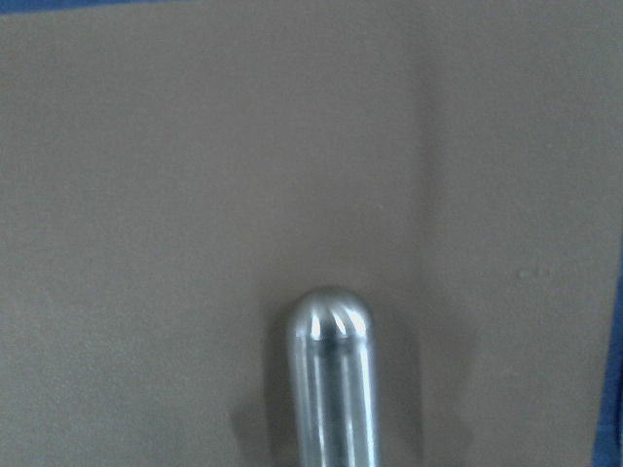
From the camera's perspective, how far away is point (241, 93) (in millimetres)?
120

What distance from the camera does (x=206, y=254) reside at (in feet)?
0.436

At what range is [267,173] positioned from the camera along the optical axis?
4.95 inches

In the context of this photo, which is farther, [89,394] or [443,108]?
[89,394]

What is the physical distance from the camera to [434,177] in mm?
124

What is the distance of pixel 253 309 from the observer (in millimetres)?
137

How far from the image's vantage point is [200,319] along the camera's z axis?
13.9 cm

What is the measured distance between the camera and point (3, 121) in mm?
124

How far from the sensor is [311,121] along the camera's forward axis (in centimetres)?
12.1

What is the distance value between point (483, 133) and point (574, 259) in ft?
0.150

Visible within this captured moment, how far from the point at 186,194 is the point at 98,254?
3.3 centimetres

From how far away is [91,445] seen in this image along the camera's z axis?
15.3 cm

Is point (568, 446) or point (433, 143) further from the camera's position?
point (568, 446)

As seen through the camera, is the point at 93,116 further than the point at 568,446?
No

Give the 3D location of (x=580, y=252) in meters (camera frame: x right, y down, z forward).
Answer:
(0.076, 0.005, 0.129)

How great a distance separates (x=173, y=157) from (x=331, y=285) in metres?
0.057

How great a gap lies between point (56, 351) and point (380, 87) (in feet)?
0.417

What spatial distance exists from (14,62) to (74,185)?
35mm

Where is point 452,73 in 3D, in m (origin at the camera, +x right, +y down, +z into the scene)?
(0.036, -0.042, 0.117)

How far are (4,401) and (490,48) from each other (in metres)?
0.183

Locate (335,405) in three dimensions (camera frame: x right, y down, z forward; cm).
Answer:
(0.7, 4.7, 12.7)
